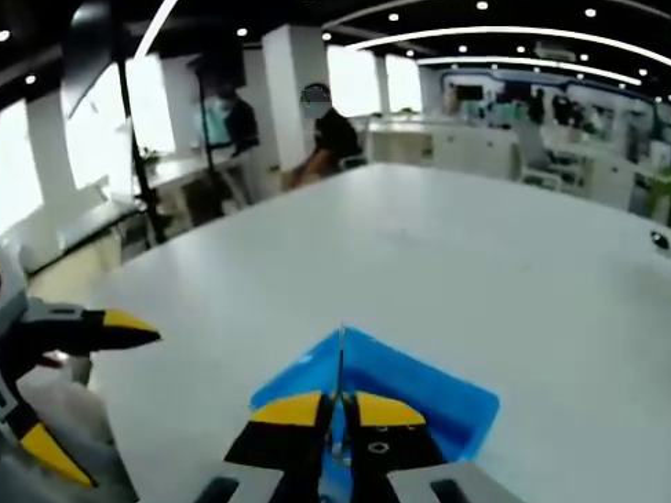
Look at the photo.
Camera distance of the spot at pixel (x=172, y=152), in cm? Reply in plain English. The spot at pixel (x=172, y=152) appears at a camera distance of 356.6 centimetres.
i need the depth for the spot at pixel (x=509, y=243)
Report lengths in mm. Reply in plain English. The camera is separated from the spot at pixel (x=509, y=243) by 500 millimetres.
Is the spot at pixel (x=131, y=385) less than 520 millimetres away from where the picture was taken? yes
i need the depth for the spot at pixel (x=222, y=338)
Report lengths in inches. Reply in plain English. In camera coordinates, the spot at pixel (x=222, y=338) has a depth of 14.1 inches.
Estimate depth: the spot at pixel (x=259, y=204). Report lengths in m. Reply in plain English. The spot at pixel (x=259, y=204) has a depth from the camera of 0.871 metres.
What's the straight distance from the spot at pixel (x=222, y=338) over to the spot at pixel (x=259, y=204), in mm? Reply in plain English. The distance separating the spot at pixel (x=222, y=338) and the spot at pixel (x=259, y=204) is roughly 582 millimetres.
